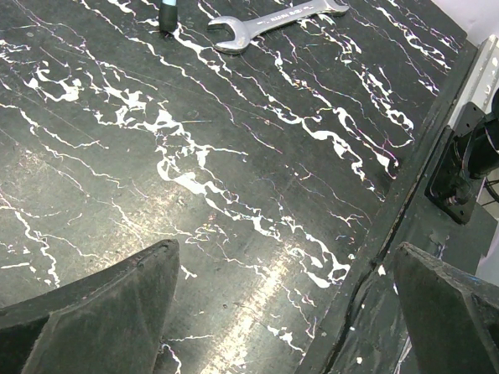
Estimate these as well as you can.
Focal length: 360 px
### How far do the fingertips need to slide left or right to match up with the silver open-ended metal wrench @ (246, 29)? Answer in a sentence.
Lining my fingers up with the silver open-ended metal wrench @ (246, 29) takes a sideways move of 5.0 cm left.

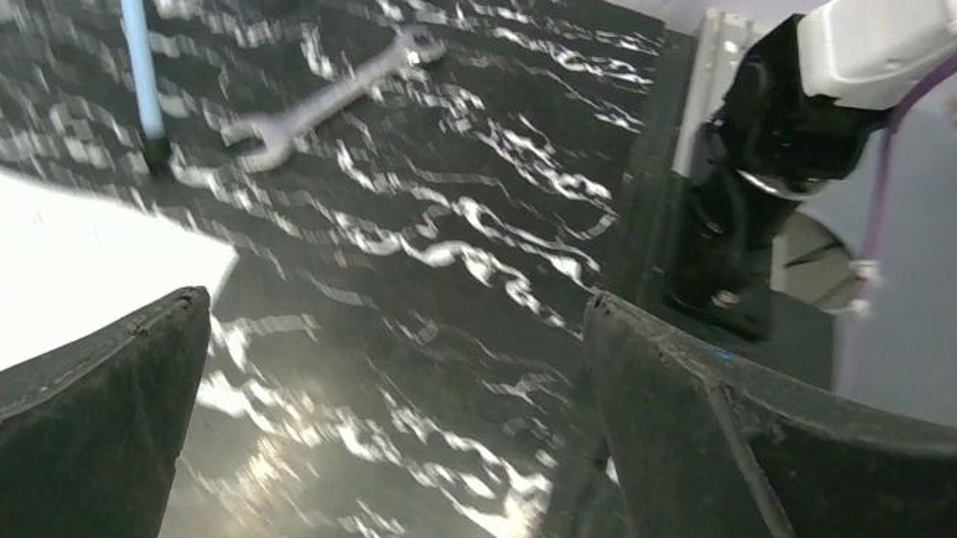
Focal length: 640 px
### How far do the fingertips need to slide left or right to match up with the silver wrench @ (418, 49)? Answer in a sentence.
Lining my fingers up with the silver wrench @ (418, 49) takes a sideways move of 1.4 cm right.

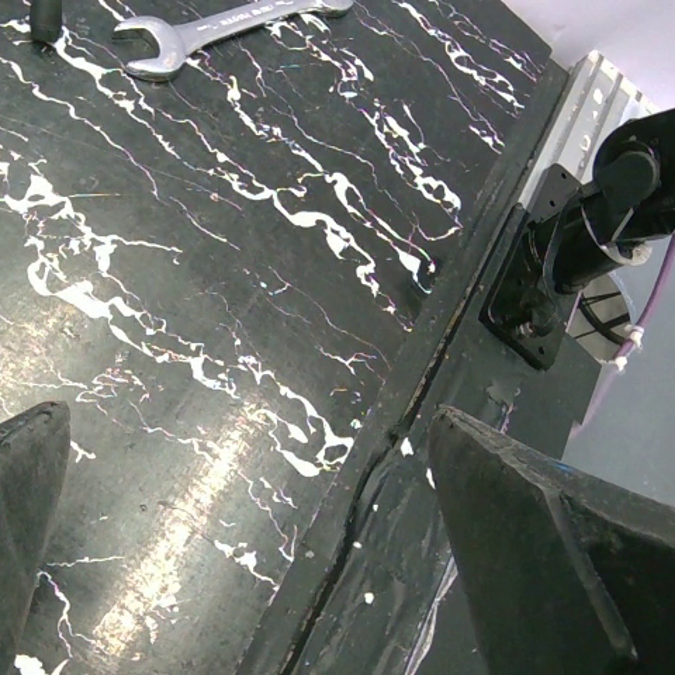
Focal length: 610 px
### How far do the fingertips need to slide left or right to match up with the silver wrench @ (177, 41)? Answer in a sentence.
Lining my fingers up with the silver wrench @ (177, 41) takes a sideways move of 5.2 cm left.

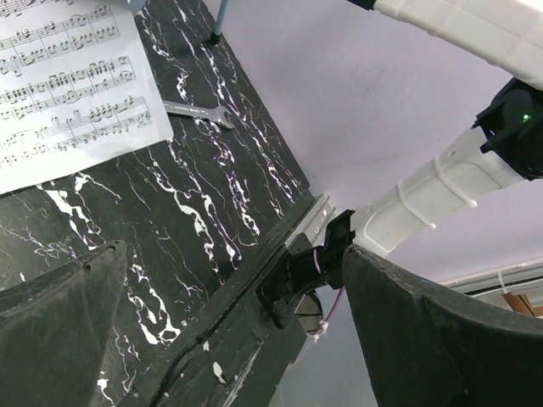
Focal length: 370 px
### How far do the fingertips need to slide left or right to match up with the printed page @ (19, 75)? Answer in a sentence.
Lining my fingers up with the printed page @ (19, 75) takes a sideways move of 20.2 cm left.

